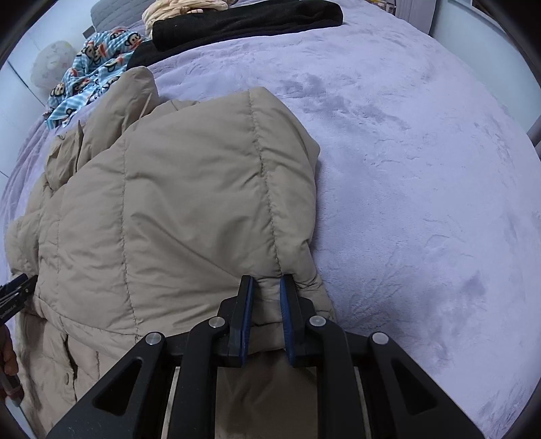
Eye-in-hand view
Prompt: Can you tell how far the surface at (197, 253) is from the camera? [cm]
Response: Roughly 11cm.

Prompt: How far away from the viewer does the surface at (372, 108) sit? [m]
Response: 0.16m.

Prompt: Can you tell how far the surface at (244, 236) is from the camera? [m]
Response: Around 0.11m.

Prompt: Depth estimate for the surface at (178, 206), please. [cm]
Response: Depth: 11cm.

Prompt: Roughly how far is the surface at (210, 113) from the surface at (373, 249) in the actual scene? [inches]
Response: My estimate is 6in.

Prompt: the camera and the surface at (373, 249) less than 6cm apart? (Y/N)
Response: N

